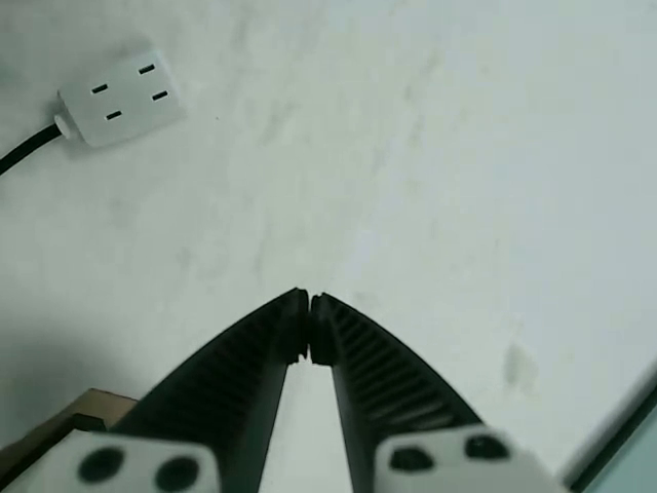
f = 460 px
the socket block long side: 1.8 inches
